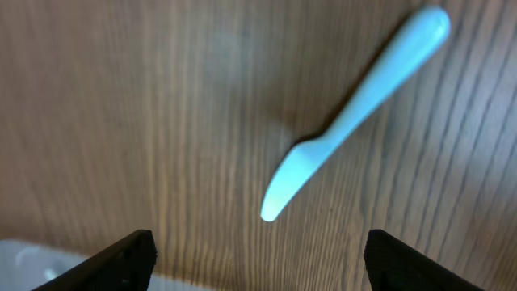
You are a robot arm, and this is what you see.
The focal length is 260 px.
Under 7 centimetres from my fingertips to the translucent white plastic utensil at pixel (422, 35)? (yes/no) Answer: No.
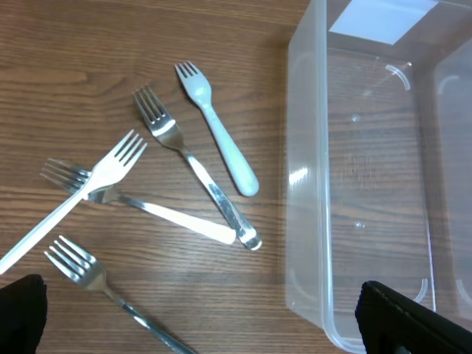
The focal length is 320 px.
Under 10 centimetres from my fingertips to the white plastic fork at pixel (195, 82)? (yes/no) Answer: No.
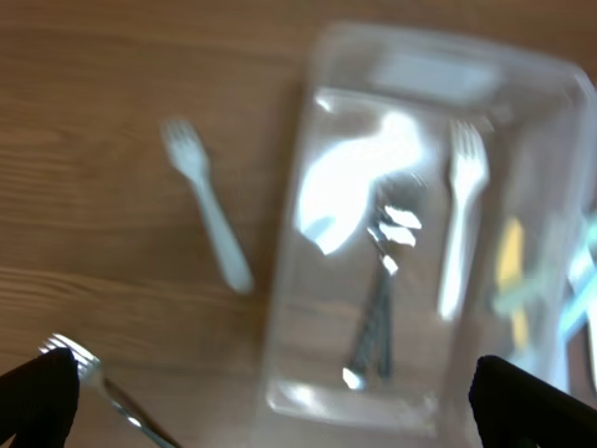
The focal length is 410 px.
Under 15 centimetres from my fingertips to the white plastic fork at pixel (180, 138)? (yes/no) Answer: No.
